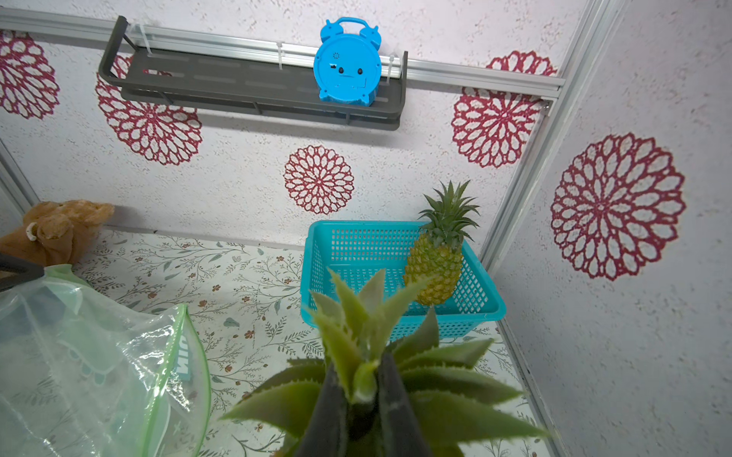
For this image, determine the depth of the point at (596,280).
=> 39.7 cm.
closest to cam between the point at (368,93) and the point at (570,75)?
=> The point at (368,93).
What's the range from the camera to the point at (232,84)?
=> 45.1 cm.
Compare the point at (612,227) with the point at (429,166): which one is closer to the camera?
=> The point at (612,227).
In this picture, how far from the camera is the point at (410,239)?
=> 64.0 cm.
